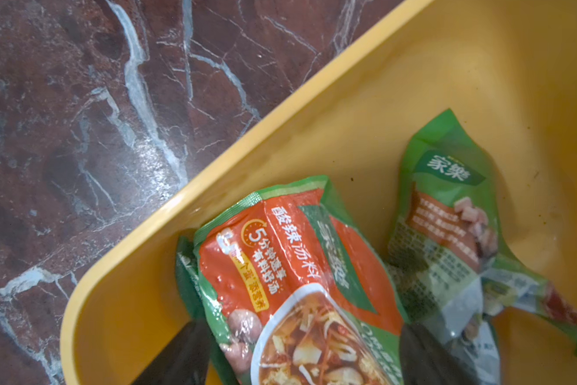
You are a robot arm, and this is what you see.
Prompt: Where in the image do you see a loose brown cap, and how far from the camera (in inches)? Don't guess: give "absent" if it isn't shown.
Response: absent

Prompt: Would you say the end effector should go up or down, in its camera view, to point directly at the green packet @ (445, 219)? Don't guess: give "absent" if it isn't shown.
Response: Shift up.

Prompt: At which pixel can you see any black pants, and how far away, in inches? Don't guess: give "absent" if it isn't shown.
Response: absent

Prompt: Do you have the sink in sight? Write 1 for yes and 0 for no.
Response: 0

